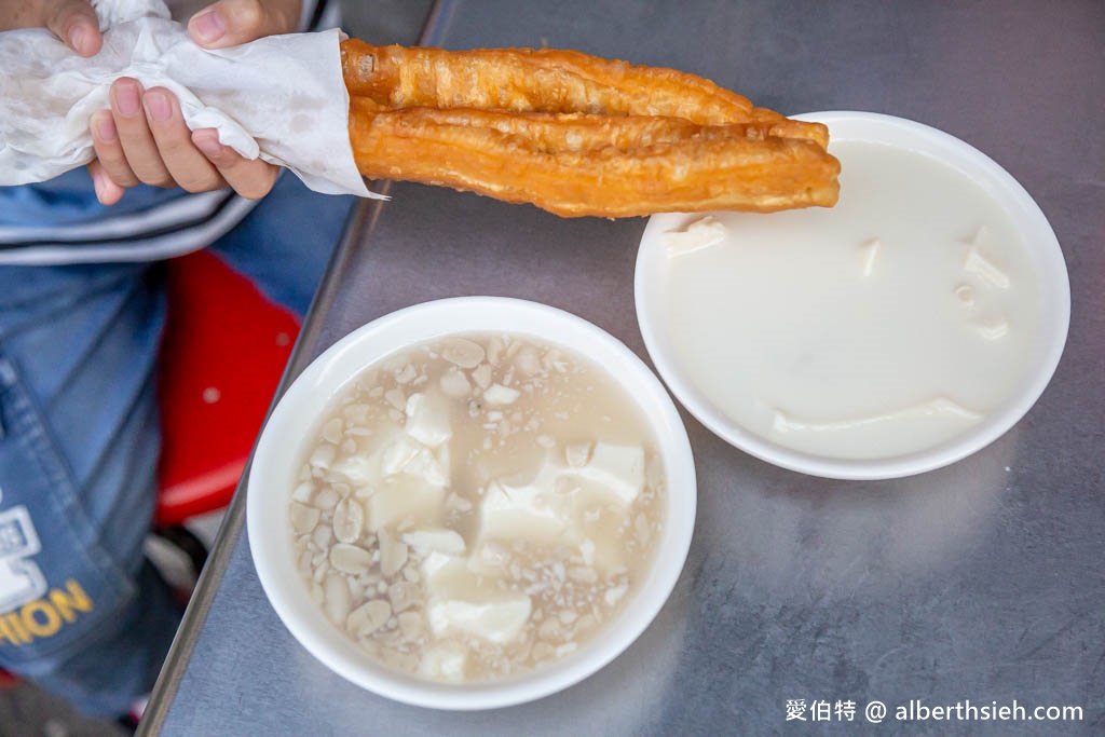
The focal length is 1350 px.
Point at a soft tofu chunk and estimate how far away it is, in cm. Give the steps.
Location: (480, 617)
Edge pixels: (428, 617), (528, 616)
Apparent size = sqrt((528 - 428)^2 + (617 - 616)^2) = 100 px
Real size: about 3.3 cm
Distance = focal length * real size / apparent size = 1350 * 3.3 / 100 = 44.5 cm
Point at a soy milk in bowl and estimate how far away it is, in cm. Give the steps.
Location: (862, 309)
Edge pixels: (650, 349), (1064, 272)
Apparent size = sqrt((1064 - 650)^2 + (349 - 272)^2) = 421 px
Real size: about 15.6 cm
Distance = focal length * real size / apparent size = 1350 * 15.6 / 421 = 50.0 cm
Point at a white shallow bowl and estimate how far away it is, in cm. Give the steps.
Location: (399, 337)
Edge pixels: (246, 522), (691, 460)
Apparent size = sqrt((691 - 246)^2 + (522 - 460)^2) = 449 px
Real size: about 15.4 cm
Distance = focal length * real size / apparent size = 1350 * 15.4 / 449 = 46.3 cm
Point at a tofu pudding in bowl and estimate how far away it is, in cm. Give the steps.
Location: (469, 503)
Edge pixels: (250, 546), (689, 456)
Apparent size = sqrt((689 - 250)^2 + (546 - 456)^2) = 448 px
Real size: about 15.5 cm
Distance = focal length * real size / apparent size = 1350 * 15.5 / 448 = 46.7 cm
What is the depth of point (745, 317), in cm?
50.2
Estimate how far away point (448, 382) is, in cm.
49.6
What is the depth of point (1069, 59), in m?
0.597
